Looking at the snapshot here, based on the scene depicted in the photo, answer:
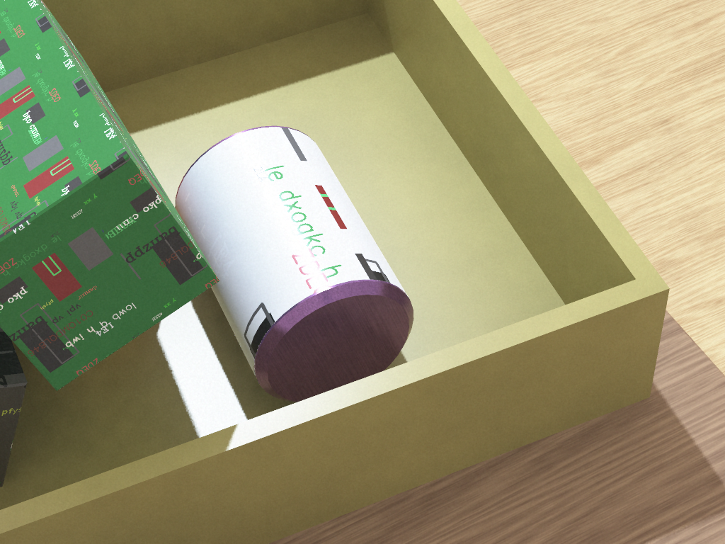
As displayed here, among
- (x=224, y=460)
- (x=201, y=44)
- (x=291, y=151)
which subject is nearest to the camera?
(x=224, y=460)

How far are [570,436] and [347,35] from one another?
0.926ft

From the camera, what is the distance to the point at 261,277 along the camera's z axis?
2.284 feet

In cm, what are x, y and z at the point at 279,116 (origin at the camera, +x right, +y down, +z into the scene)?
(-4.3, -8.0, 85.6)

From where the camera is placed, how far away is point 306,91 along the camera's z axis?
2.847 ft

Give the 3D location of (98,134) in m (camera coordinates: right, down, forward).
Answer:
(-0.097, -0.050, 0.605)

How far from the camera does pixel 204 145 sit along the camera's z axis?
84.3cm

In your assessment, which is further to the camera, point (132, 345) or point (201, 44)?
point (201, 44)

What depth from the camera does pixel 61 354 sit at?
2.047 ft

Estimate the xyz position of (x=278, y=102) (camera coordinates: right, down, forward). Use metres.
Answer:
(-0.044, -0.088, 0.863)

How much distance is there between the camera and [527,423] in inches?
27.91

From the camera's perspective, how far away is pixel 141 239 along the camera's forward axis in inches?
24.04

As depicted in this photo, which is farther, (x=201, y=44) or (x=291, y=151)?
(x=201, y=44)

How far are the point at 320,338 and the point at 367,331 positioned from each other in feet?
0.07

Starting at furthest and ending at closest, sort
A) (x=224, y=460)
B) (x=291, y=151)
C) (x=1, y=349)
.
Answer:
(x=291, y=151) > (x=1, y=349) > (x=224, y=460)

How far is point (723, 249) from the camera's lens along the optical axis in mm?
1776

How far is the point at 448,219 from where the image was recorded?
2.642 feet

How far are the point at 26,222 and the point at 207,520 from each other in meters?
0.15

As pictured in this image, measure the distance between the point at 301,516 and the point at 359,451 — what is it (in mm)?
41

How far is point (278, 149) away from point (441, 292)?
0.10 metres

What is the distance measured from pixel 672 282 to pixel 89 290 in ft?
3.98

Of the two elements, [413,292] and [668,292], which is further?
[413,292]

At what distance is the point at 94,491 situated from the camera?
0.62m
